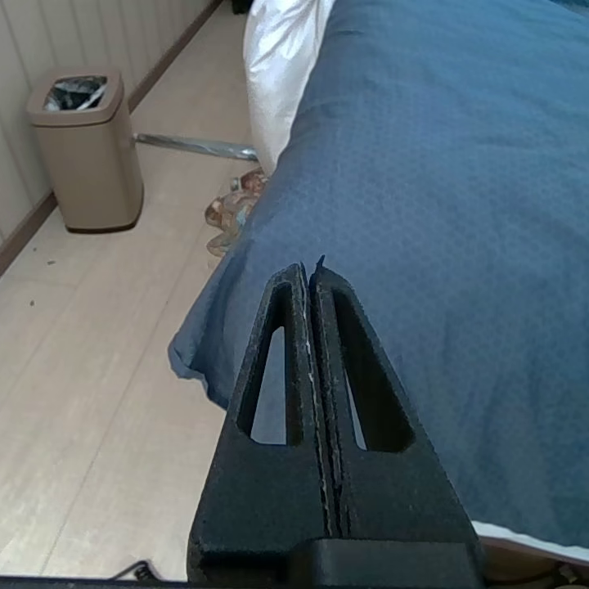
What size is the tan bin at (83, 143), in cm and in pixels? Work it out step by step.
Physical size: about 31.3 cm
Edge pixels: (69, 68), (101, 231)
Apparent size = sqrt((101 - 69)^2 + (231 - 68)^2) = 166 px
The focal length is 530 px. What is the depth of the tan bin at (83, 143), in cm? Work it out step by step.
Distance from the camera = focal length * physical size / apparent size = 530 * 31.3 / 166 = 99.9 cm
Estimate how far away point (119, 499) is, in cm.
68.5
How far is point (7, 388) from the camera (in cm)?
79.0
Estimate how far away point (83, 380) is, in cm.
80.0
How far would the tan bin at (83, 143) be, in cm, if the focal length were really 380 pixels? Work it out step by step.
Distance from the camera = focal length * physical size / apparent size = 380 * 31.3 / 166 = 71.7 cm
